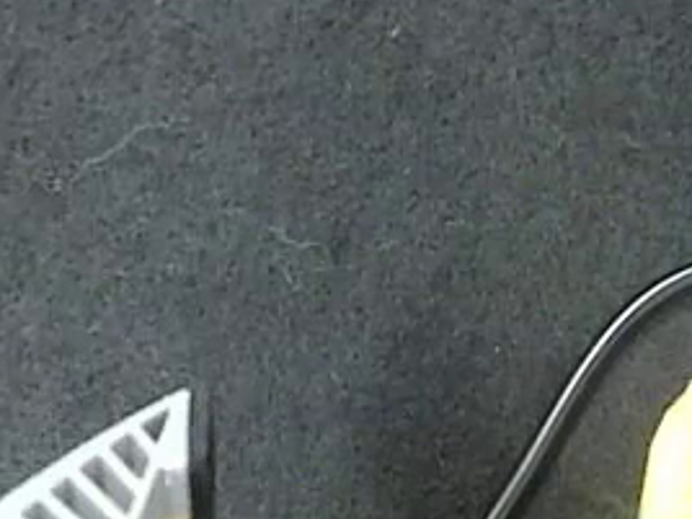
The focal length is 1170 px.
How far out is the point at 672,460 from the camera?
11.9cm

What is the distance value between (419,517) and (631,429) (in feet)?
0.105

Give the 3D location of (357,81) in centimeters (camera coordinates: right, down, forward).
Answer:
(0.2, -2.7, 17.5)

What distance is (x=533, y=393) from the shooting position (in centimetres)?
16.8

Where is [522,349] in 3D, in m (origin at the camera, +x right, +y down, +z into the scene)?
(0.025, 0.013, 0.169)

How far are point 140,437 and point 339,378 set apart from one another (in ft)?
0.184

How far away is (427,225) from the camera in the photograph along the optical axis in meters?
0.172

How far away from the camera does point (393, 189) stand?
6.79 inches

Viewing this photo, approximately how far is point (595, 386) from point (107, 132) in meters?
0.080

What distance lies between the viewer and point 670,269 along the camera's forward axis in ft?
0.563

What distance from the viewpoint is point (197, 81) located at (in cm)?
17.5

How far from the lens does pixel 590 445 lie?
0.550ft

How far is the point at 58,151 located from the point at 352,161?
4.4cm

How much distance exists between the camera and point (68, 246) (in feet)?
0.560

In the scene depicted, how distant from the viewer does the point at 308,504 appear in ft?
0.543

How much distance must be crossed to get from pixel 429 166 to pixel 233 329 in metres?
0.037

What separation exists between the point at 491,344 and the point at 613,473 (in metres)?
0.024

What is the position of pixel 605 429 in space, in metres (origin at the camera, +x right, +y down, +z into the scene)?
(0.036, 0.024, 0.168)
